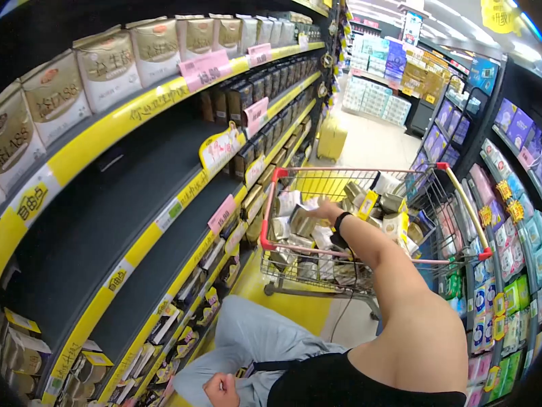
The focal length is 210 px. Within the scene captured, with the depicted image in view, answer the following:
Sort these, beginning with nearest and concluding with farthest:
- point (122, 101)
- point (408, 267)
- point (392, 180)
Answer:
point (122, 101)
point (408, 267)
point (392, 180)

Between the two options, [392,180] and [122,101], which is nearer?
[122,101]

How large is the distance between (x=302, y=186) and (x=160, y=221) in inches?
56.06

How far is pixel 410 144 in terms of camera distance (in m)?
2.370

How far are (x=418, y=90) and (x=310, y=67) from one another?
86.38 inches

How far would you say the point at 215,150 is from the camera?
0.528m

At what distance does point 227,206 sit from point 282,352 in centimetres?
53.1

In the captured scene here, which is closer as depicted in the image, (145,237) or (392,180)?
(145,237)

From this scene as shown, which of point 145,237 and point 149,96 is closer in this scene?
point 149,96

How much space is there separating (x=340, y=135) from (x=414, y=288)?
1.685 m

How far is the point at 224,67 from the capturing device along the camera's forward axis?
38.1 cm

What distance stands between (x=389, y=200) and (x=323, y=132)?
1.241 meters

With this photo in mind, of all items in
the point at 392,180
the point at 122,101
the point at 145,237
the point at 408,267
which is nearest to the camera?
the point at 122,101

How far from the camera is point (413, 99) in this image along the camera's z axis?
2.213 metres

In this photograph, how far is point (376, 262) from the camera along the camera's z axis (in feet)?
1.271

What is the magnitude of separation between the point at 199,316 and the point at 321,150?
5.565ft

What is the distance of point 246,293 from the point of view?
3.579ft

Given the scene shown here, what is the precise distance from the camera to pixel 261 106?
26.59 inches

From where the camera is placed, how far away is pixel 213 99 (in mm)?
588

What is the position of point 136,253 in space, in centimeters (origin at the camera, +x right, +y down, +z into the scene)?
(-27.0, 10.5, 34.8)

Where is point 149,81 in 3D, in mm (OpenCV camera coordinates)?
(-193, -194, 249)

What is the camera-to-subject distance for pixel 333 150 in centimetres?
184.6

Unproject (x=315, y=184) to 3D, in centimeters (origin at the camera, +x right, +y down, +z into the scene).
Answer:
(37.3, -15.9, 170.2)
